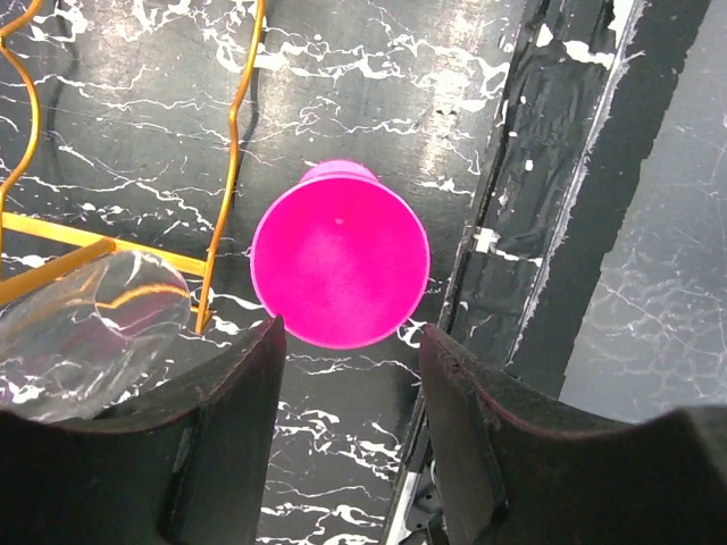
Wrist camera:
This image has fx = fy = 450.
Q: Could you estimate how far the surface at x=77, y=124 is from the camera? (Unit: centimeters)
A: 33.2 centimeters
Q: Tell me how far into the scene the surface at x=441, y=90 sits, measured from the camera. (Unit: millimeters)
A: 336 millimeters
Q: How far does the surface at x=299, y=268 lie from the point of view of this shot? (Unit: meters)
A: 0.248 meters
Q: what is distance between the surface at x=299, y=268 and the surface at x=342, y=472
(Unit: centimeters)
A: 28.5 centimeters
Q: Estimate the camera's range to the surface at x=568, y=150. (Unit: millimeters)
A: 357 millimeters
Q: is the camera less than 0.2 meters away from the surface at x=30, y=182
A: nope
